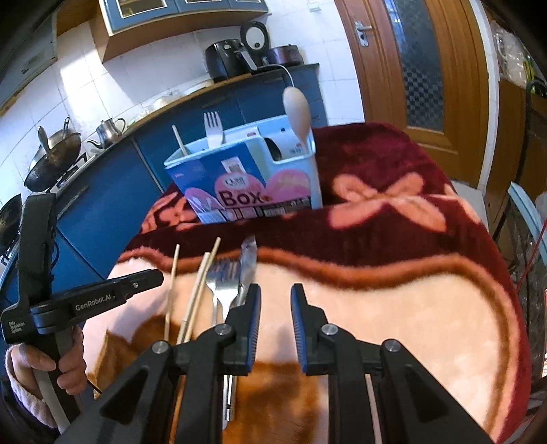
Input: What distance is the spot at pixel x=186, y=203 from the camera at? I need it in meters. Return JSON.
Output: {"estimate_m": 0.383}
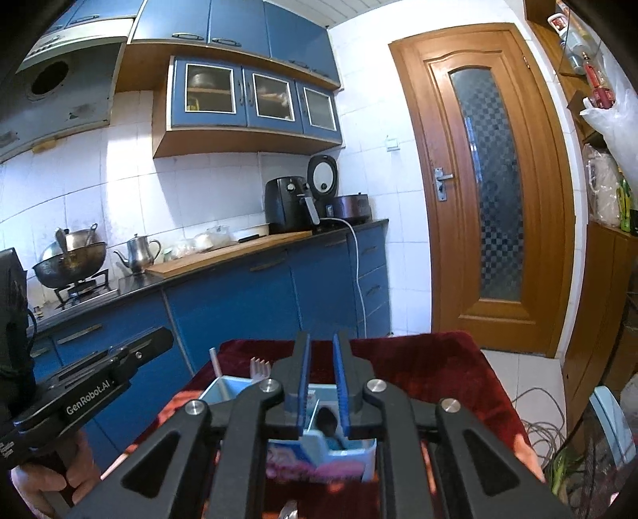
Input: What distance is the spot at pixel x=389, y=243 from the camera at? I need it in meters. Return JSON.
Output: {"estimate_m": 1.469}
